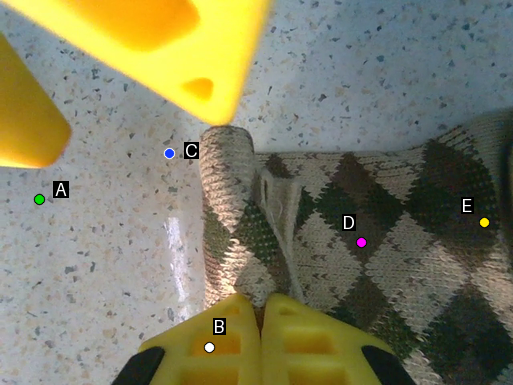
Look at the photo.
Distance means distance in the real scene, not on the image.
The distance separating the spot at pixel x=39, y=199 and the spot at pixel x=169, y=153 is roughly 62 millimetres.
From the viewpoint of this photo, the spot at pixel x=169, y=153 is 128 millimetres away.
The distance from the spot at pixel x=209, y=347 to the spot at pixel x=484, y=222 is 88 millimetres.
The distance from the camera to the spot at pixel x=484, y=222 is 96 millimetres.
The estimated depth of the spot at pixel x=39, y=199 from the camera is 135 millimetres.
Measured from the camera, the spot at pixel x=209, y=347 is 72 millimetres away.
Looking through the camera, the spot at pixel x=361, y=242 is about 102 millimetres away.
